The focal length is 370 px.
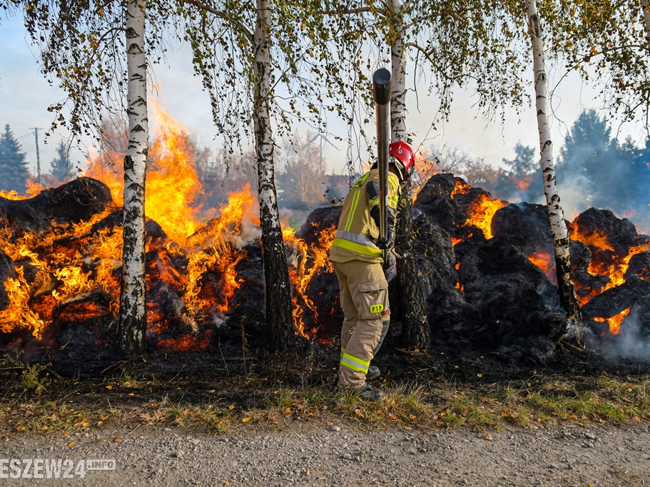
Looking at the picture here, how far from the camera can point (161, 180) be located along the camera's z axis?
983cm

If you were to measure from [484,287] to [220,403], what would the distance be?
6.61 meters

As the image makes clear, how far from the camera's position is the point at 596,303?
8.03 m

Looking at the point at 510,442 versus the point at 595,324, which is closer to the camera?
the point at 510,442

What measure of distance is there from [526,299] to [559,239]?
4.46ft

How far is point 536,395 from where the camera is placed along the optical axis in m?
4.33

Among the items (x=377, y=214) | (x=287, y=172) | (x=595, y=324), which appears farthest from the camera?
(x=287, y=172)

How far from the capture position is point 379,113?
268 centimetres

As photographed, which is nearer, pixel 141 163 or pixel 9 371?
pixel 9 371

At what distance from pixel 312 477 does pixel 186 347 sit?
4.82 meters

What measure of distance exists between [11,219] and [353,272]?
7999mm

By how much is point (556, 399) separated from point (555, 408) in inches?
17.2

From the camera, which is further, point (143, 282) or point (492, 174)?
point (492, 174)

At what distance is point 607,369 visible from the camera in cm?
589

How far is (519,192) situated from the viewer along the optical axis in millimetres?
39847

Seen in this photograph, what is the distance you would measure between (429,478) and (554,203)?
6.60m

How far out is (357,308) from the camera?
418cm

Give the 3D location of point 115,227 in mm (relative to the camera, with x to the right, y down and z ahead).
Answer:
(-4690, -352, 8428)

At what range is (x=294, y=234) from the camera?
30.9ft

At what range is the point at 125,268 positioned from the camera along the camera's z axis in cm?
572

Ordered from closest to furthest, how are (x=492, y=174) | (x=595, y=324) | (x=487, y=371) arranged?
(x=487, y=371) < (x=595, y=324) < (x=492, y=174)

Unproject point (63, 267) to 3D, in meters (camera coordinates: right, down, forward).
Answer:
(-5.23, 0.48, 7.52)

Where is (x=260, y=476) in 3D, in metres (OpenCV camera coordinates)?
(-0.46, 1.66, 2.65)
